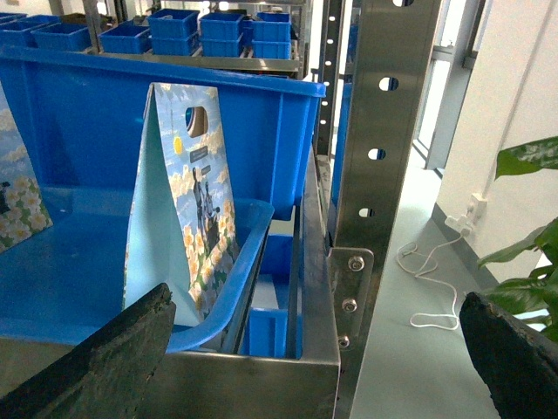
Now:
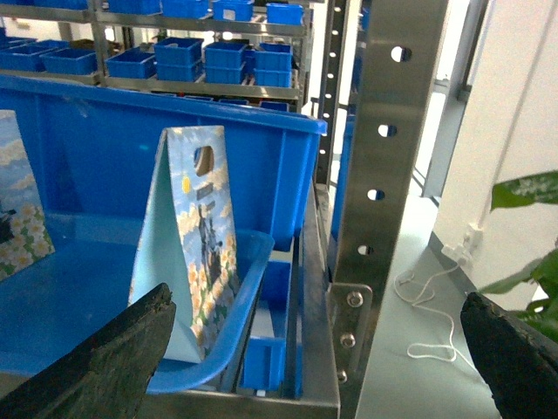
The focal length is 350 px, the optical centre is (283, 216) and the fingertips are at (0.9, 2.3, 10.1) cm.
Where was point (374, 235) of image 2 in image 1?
[375, 196]
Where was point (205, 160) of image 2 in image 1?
[198, 122]
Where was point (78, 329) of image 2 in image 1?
[79, 298]
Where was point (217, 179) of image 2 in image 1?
[212, 143]
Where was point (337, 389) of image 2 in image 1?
[338, 350]
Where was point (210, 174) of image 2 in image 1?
[204, 136]
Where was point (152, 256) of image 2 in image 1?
[145, 219]
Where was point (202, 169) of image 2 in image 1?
[196, 131]
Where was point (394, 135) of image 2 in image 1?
[396, 90]
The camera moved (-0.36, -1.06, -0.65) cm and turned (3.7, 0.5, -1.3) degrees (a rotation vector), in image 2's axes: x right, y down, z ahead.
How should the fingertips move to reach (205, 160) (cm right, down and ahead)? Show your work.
In image 1: (198, 122)
Lens distortion: small
Corrected for the turn = (198, 122) rotated by (-3.7, -0.5, 1.3) degrees = (198, 144)
Disparity in y = 144 - 160 = -16 px
Pixels from centre = 144 - 216 = -72 px
Depth = (focal length * move down - pixels from centre * move ahead) / disparity = (350 * (-1.06) - (-72) * (-0.65)) / (-16) = (-371 - 46.8) / (-16) = -417.8 / (-16) = 26.1 cm
Right of the camera = (x - centre x) * depth / focal length = (205 - 283) * 26.1 / 350 = -5.8 cm
Down from the camera = (y - centre y) * depth / focal length = (160 - 216) * 26.1 / 350 = -4.2 cm
From the fingertips = (right, down, depth) - fingertips = (-5.8, -4.2, 26.1) - (0.9, 2.3, 10.1) = (-6.7, -6.5, 16.0) cm
Is that point where the fingertips would close? no
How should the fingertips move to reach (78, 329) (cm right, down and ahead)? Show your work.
In image 1: (79, 298)
Lens distortion: small
Corrected for the turn = (79, 298) rotated by (-3.7, -0.5, 1.3) degrees = (69, 318)
Disparity in y = 318 - 329 = -11 px
Pixels from centre = 318 - 216 = 102 px
Depth = (focal length * move down - pixels from centre * move ahead) / disparity = (350 * (-1.06) - 102 * (-0.65)) / (-11) = (-371 - (-66.3)) / (-11) = -304.7 / (-11) = 27.7 cm
Right of the camera = (x - centre x) * depth / focal length = (78 - 283) * 27.7 / 350 = -16.2 cm
Down from the camera = (y - centre y) * depth / focal length = (329 - 216) * 27.7 / 350 = 8.9 cm
From the fingertips = (right, down, depth) - fingertips = (-16.2, 8.9, 27.7) - (0.9, 2.3, 10.1) = (-17.1, 6.6, 17.6) cm
Is that point where the fingertips would close? no
